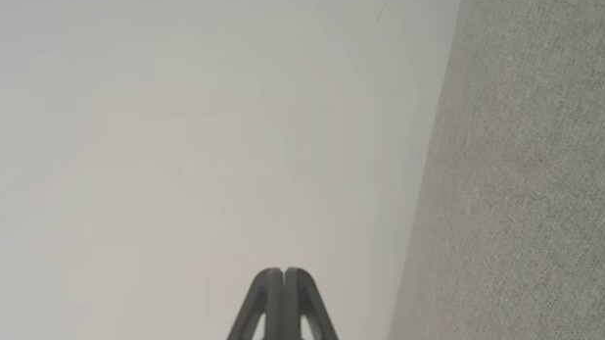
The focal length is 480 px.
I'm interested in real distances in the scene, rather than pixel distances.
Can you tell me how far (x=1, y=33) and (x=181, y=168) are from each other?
0.223 meters

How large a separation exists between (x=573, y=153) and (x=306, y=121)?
36.5cm

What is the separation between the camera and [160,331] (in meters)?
0.633

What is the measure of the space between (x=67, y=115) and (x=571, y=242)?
48.6 centimetres

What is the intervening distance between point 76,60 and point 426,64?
0.375 m

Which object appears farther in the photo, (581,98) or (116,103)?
(116,103)

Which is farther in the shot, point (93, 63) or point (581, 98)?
point (93, 63)

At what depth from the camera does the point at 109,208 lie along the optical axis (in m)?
0.559

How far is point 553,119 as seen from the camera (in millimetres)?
214

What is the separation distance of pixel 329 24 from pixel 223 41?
4.39 inches

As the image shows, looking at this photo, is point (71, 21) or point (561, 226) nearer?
point (561, 226)

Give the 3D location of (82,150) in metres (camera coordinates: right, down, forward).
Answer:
(-0.244, -0.021, 0.528)

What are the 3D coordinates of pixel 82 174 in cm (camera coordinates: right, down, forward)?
(-25.0, 0.6, 53.9)

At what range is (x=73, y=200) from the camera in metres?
0.550

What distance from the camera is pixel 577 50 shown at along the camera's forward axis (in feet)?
0.660

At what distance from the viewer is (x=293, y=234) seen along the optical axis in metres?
0.596

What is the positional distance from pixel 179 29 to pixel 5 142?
22.7 centimetres

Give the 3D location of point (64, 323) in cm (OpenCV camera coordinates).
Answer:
(-31.4, 20.3, 61.2)

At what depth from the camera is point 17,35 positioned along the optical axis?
1.548 feet

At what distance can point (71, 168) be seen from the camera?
21.03 inches

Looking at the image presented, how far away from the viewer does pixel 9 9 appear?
1.514ft
